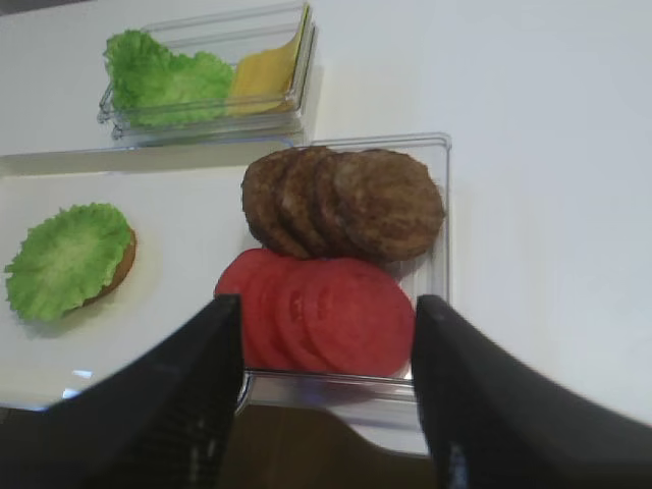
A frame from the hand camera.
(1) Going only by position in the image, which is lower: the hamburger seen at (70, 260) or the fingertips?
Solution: The fingertips
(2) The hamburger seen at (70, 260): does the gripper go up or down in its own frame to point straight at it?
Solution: Down
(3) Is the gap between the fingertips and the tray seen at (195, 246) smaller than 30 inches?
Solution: Yes
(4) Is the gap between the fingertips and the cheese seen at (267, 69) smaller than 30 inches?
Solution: Yes
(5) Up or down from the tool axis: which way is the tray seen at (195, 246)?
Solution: Down
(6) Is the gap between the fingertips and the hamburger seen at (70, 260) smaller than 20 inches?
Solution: Yes
